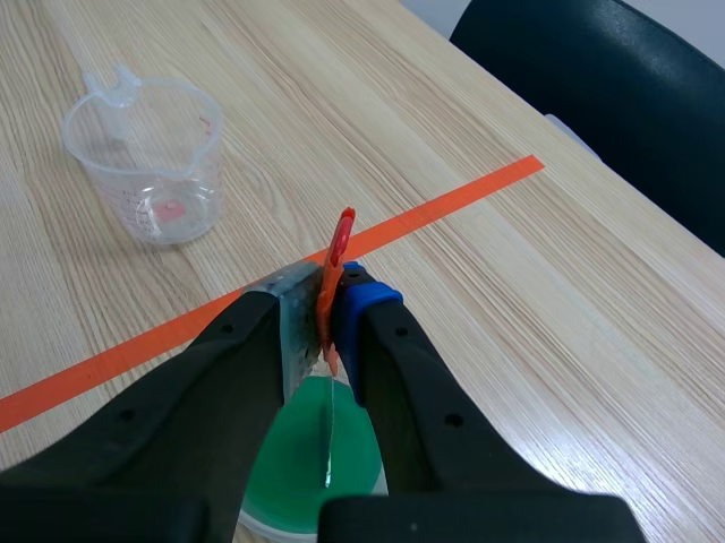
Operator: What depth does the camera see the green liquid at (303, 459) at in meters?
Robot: Maybe 0.240m.
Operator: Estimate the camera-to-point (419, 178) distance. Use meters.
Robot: I'd estimate 0.400m.
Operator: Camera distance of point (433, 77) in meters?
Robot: It's roughly 0.494m from the lens.
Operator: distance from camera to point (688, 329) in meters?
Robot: It's about 0.343m away.
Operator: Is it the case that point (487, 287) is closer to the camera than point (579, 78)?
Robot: Yes.
